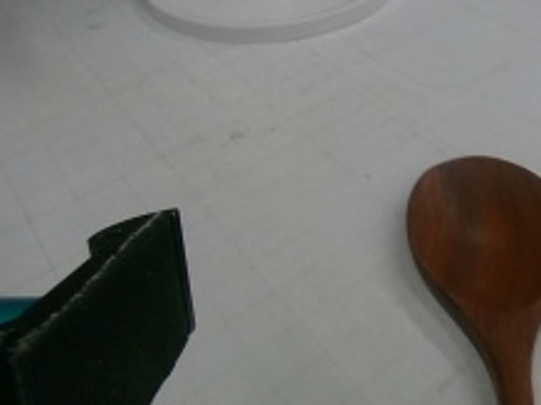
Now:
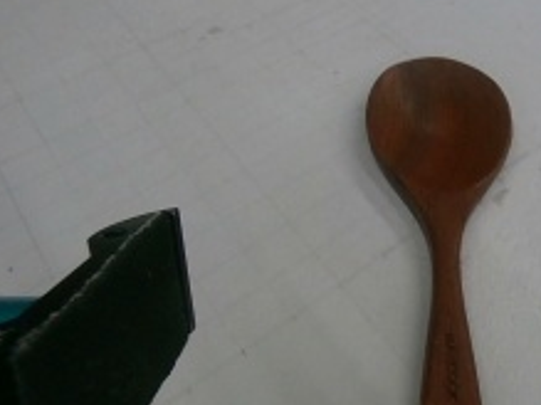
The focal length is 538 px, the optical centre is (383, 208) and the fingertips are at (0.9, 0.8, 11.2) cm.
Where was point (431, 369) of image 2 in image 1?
out of view
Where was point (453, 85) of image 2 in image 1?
[498, 185]
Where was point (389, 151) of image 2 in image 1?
[435, 265]
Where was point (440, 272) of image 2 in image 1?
out of view
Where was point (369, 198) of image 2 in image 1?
[416, 320]
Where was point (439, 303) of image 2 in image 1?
out of view
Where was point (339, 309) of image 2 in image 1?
out of view
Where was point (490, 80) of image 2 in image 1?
[538, 178]
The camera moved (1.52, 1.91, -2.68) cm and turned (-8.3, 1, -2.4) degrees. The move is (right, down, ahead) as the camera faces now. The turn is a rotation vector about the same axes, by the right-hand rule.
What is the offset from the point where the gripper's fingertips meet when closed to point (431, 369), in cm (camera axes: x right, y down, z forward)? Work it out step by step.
Match in image 1: out of view, so can't triangulate
Estimated depth: about 19.5 cm
Right of the camera = (x - centre x) * depth / focal length = (431 - 383) * 19.5 / 538 = 1.7 cm
Down from the camera = (y - centre y) * depth / focal length = (369 - 208) * 19.5 / 538 = 5.8 cm
From the fingertips = (right, down, depth) - fingertips = (1.7, 5.8, 19.5) - (0.9, 0.8, 11.2) = (0.8, 5.0, 8.3) cm
Between the fingers? no
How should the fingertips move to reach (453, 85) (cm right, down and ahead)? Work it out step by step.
Match in image 1: (498, 185)
Lens distortion: small
Without the rotation = (498, 185) rotated by (8.3, -1, 2.4) degrees = (493, 111)
Disparity in x = 493 - 453 = 40 px
Pixels from centre = 493 - 383 = 110 px
Depth = (focal length * move right - pixels from centre * move ahead) / disparity = (538 * 1.52 - 110 * (-2.68)) / 40 = (817.76 - (-294.8)) / 40 = 1112.56 / 40 = 27.8 cm
Right of the camera = (x - centre x) * depth / focal length = (453 - 383) * 27.8 / 538 = 3.6 cm
Down from the camera = (y - centre y) * depth / focal length = (85 - 208) * 27.8 / 538 = -6.4 cm
From the fingertips = (right, down, depth) - fingertips = (3.6, -6.4, 27.8) - (0.9, 0.8, 11.2) = (2.7, -7.2, 16.6) cm
Between the fingers? no
